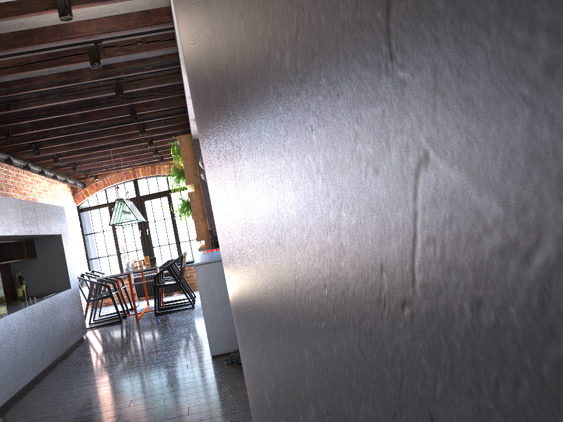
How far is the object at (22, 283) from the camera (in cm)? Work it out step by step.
Edge pixels: (18, 269), (21, 296)
Actual span ≈ 34.9 cm
Span in pixels = sqrt((21 - 18)^2 + (296 - 269)^2) = 27 px
Focal length ≈ 560 px
Depth = focal length * actual span / span in pixels = 560 * 34.9 / 27 = 723.9 cm
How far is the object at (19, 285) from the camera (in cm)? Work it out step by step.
Edge pixels: (17, 270), (22, 300)
Actual span ≈ 37.6 cm
Span in pixels = sqrt((22 - 17)^2 + (300 - 270)^2) = 30 px
Depth = focal length * actual span / span in pixels = 560 * 37.6 / 30 = 701.9 cm
